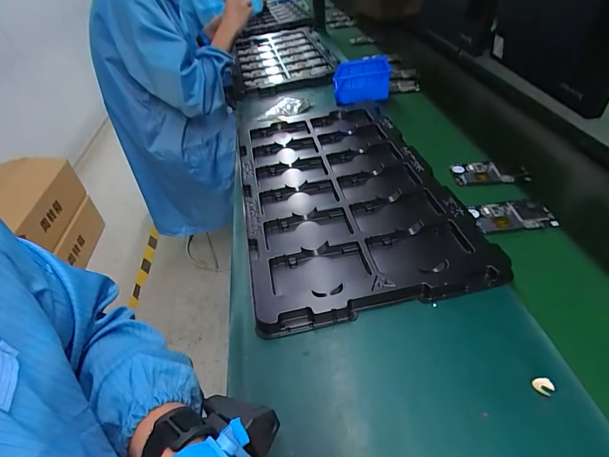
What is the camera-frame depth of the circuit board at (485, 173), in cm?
63.2
